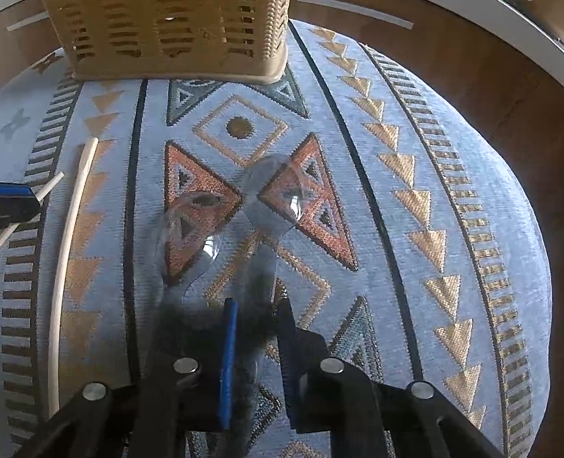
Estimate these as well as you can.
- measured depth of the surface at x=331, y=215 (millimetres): 154
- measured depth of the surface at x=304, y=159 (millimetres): 168
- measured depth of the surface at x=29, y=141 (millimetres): 157
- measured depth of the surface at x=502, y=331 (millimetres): 136
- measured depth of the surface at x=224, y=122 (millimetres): 174
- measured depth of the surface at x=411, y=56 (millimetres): 319
